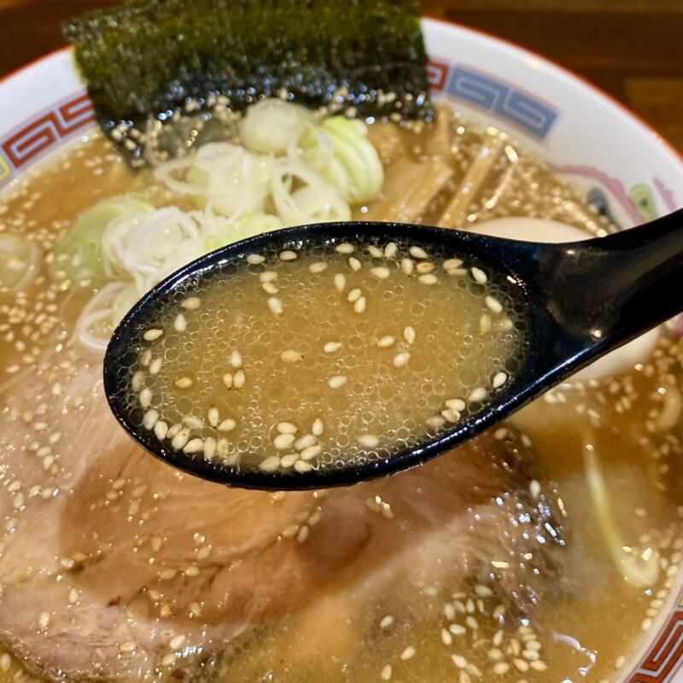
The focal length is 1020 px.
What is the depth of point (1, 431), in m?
0.216
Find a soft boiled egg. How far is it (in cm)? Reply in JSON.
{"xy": [562, 236], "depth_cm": 23.6}
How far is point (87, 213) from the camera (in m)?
0.244
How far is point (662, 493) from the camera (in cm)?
21.1
